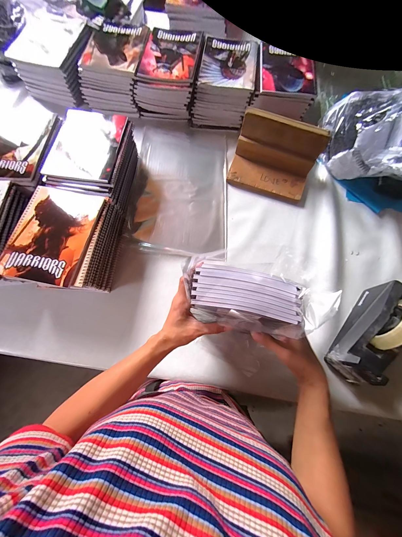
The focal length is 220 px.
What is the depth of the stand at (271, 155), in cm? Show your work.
Opposite edges: (241, 124), (325, 149)
Physical size ~ 22.2 cm
Size in the image = sqrt((325 - 241)**2 + (149 - 124)**2) = 88 px
Depth = focal length * physical size / size in the image = 220 * 22.2 / 88 = 55.5 cm
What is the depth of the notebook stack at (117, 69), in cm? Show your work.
Opposite edges: (113, 23), (113, 114)
Physical size ~ 27.0 cm
Size in the image = 114 - 23 = 91 px
Depth = focal length * physical size / size in the image = 220 * 27.0 / 91 = 65.3 cm
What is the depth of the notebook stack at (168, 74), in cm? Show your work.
Opposite edges: (176, 30), (158, 119)
Physical size ~ 27.0 cm
Size in the image = sqrt((176 - 158)**2 + (119 - 30)**2) = 91 px
Depth = focal length * physical size / size in the image = 220 * 27.0 / 91 = 65.3 cm
